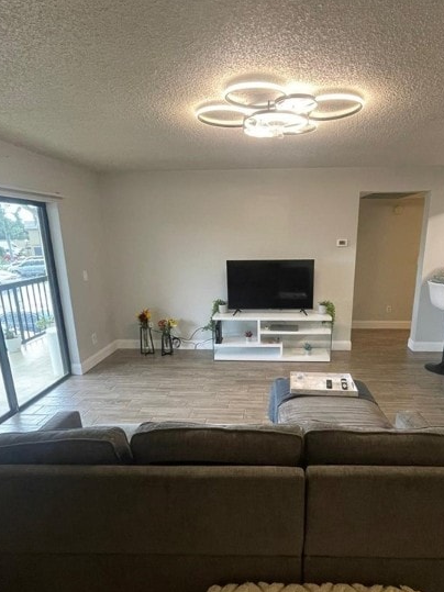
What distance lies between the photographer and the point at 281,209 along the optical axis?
15.2 ft

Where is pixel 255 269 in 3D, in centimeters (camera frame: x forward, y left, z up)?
(461, -48, 33)

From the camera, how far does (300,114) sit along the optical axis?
2.06m

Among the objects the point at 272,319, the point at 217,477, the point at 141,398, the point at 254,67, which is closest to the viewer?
the point at 217,477

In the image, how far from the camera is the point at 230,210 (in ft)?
15.5

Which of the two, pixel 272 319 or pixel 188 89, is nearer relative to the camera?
pixel 188 89

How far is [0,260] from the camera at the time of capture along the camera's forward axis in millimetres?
3445

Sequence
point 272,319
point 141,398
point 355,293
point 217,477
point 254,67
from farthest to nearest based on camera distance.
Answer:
point 355,293, point 272,319, point 141,398, point 254,67, point 217,477

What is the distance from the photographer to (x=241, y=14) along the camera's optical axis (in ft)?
4.29

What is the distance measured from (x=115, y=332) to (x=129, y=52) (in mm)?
4146

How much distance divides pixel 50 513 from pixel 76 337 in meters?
3.30

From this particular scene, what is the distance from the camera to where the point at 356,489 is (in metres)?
1.10

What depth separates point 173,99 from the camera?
84.9 inches

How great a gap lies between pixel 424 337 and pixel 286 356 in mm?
2006

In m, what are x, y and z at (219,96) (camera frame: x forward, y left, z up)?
(2.10, 0.00, 1.15)

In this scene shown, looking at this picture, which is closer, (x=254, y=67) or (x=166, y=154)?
(x=254, y=67)

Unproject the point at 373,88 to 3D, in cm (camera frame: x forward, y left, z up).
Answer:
(190, -84, 113)

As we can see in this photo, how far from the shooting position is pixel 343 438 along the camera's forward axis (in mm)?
1237

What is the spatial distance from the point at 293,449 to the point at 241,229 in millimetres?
3816

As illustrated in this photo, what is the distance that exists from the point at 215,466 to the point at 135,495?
294 millimetres

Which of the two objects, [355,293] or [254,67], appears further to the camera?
[355,293]

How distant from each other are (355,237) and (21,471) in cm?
435

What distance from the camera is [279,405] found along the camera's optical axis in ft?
8.16
